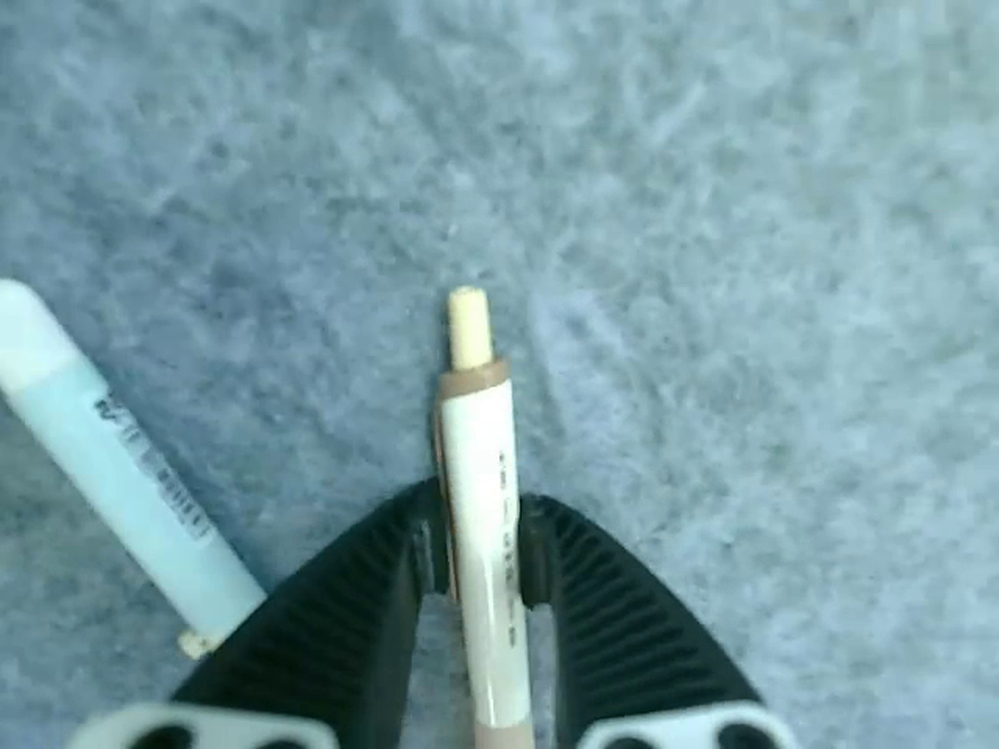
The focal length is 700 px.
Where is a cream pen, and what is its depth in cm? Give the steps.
Pixel: (476, 467)
Endpoints: (446, 520), (518, 516)
Size in pixels = sqrt((518 - 446)^2 + (520 - 516)^2) = 72 px
Physical size ≈ 1.2 cm
Depth = focal length * physical size / size in pixels = 700 * 1.2 / 72 = 11.7 cm
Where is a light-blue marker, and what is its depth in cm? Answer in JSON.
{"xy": [117, 467], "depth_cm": 10.8}
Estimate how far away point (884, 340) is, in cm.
10.5
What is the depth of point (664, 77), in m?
0.091
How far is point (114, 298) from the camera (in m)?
0.106
